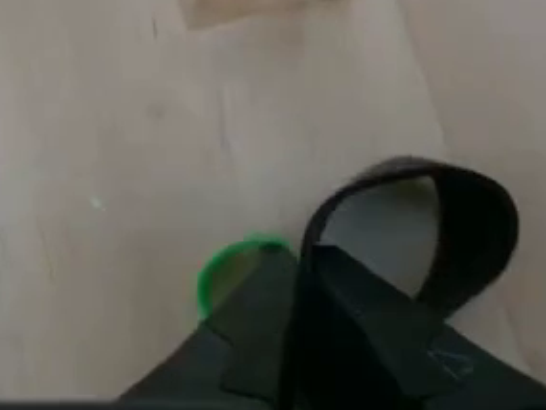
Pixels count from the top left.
From where this photo was taken, how far away is the point at (x=284, y=209)? Measure in inches. Number only.
4.7
Tell me the distance from the viewpoint to the point at (x=502, y=138). Measure in inches. Number only.
4.9
i need the depth for the point at (x=512, y=64)
Measure in inches. Number only.
5.0
